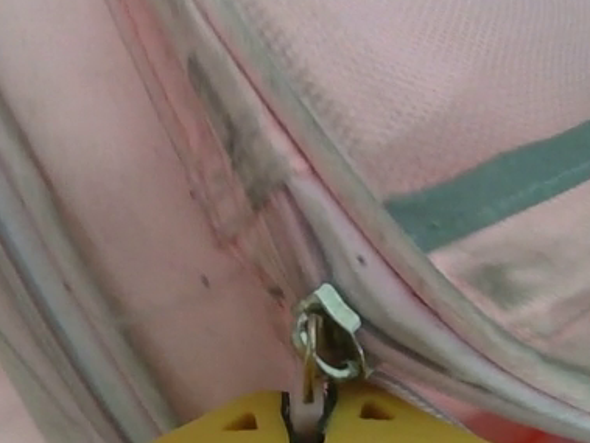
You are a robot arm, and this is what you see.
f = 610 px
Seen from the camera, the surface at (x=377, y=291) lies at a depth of 3 inches.
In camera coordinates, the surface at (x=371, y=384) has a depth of 3 inches.
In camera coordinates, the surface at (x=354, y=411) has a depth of 3 inches.
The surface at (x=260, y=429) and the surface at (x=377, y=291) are 1 inch apart.
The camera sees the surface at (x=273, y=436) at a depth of 3 inches.
